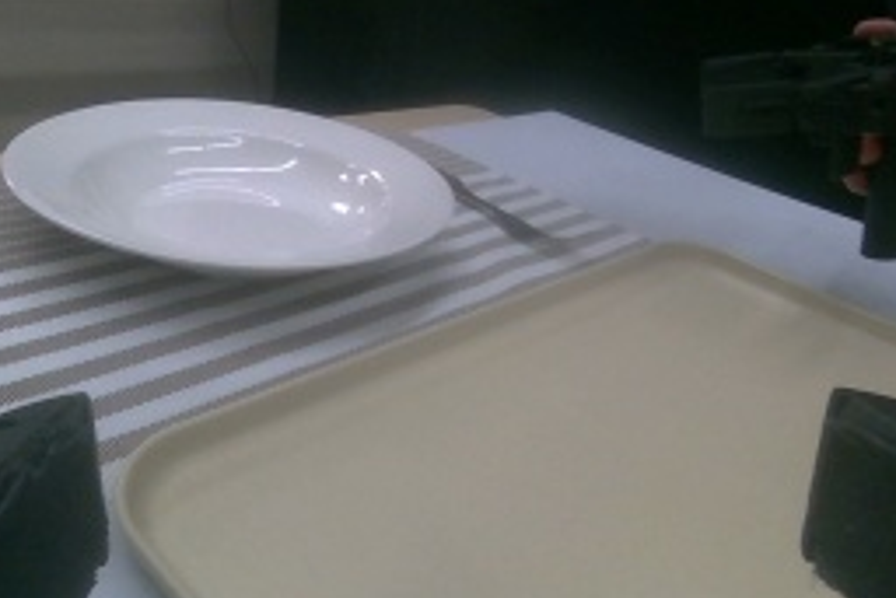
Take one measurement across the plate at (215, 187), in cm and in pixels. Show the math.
Real size ~ 20.5 cm
Opposite edges: (3, 165), (449, 209)
Size in the image = sqrt((449 - 3)**2 + (209 - 165)**2) = 448 px
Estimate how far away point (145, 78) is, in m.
1.604
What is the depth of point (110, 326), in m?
0.301
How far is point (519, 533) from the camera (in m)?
0.237
